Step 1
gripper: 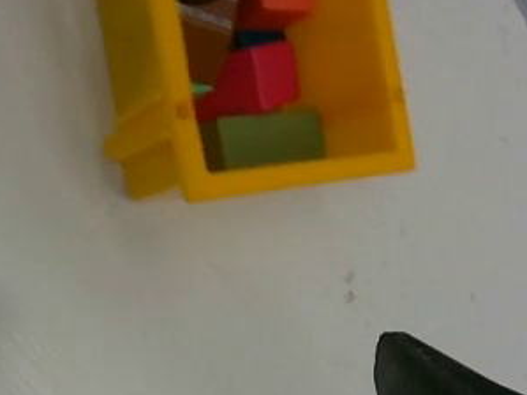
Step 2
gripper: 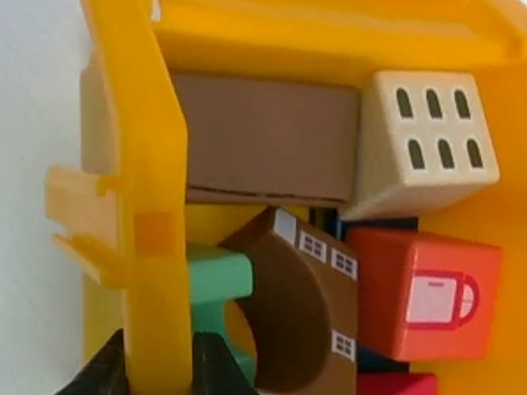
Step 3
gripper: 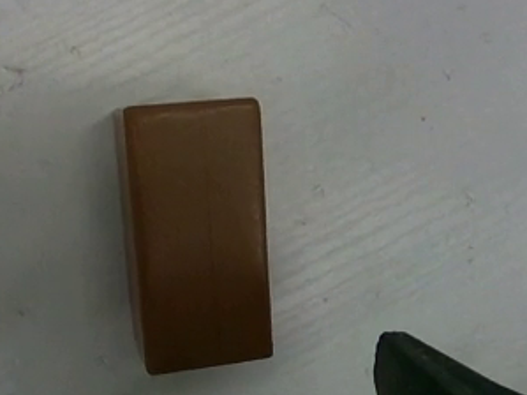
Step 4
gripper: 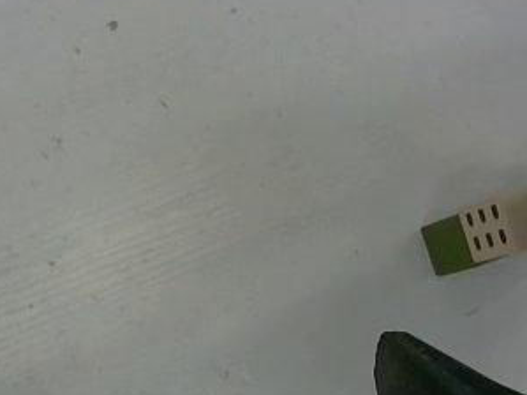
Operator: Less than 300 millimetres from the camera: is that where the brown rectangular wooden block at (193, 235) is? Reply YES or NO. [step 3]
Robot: YES
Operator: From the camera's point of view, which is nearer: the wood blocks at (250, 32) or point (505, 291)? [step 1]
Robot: the wood blocks at (250, 32)
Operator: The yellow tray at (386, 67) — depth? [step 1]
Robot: 322 millimetres
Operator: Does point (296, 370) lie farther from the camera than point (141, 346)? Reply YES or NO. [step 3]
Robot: YES
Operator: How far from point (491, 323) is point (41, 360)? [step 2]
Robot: 144 millimetres
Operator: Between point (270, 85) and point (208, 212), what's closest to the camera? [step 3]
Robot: point (208, 212)
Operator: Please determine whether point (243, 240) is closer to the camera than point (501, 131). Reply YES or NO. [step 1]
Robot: YES
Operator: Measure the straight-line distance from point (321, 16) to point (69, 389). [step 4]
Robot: 256 millimetres
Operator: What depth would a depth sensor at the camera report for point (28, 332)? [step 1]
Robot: 296 millimetres
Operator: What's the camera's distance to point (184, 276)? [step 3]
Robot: 154 millimetres
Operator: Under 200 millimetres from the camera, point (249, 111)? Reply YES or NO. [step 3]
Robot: YES
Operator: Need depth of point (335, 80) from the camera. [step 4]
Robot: 409 millimetres
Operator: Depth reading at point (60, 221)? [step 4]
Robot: 312 millimetres
